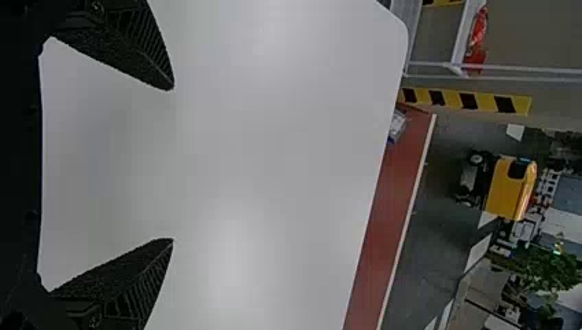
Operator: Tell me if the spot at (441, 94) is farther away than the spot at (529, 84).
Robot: Yes.
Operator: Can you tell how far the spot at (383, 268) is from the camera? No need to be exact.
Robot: 2.8 m.
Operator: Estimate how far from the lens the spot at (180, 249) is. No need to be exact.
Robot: 0.3 m.
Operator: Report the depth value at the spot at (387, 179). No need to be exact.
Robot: 2.4 m.
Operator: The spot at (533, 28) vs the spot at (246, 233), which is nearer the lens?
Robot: The spot at (246, 233).
